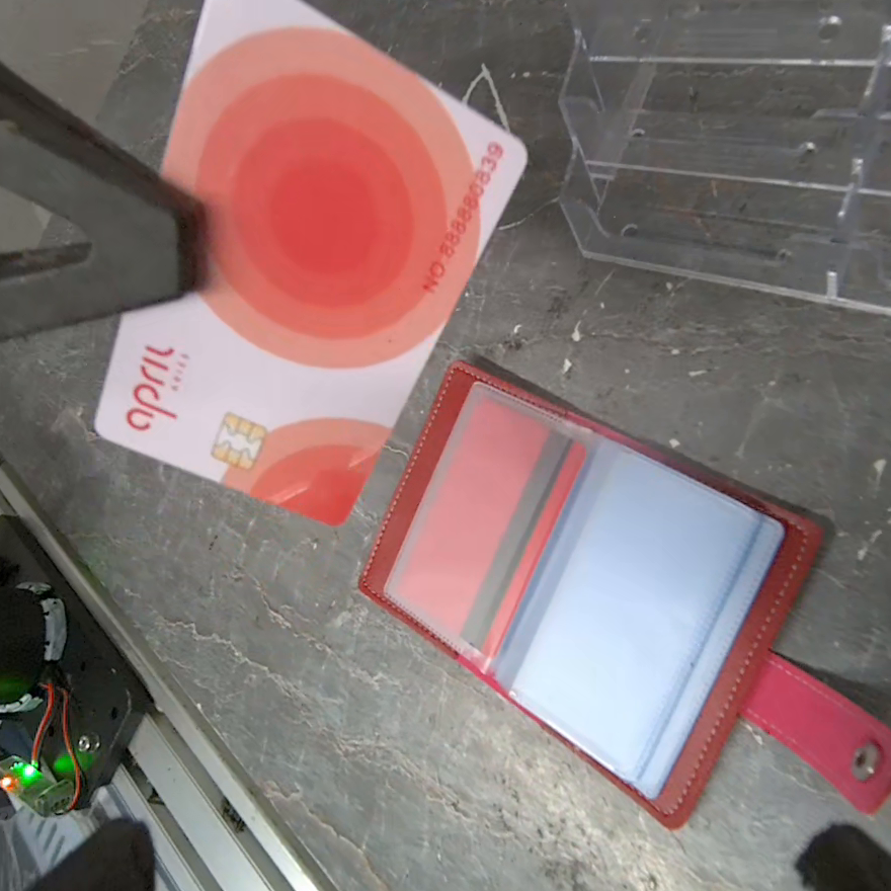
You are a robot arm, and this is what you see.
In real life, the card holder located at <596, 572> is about 157 millimetres long.
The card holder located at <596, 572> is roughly 100 millimetres across.
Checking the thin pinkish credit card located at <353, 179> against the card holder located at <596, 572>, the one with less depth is the thin pinkish credit card.
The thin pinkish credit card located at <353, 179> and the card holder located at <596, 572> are 168 millimetres apart.
